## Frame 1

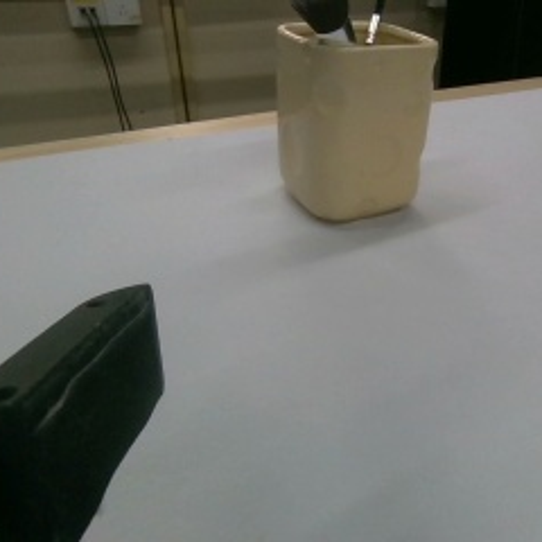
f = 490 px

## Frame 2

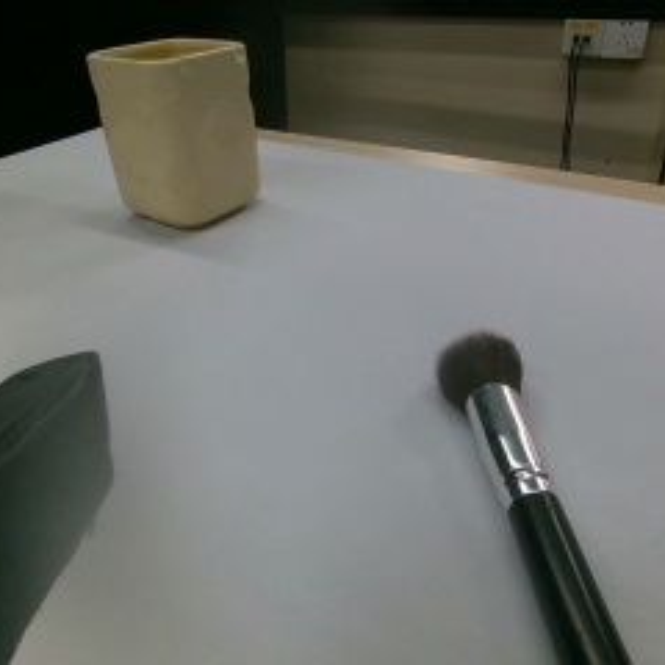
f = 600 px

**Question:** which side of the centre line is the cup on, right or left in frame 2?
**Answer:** left

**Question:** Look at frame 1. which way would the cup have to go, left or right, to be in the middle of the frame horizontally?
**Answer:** left

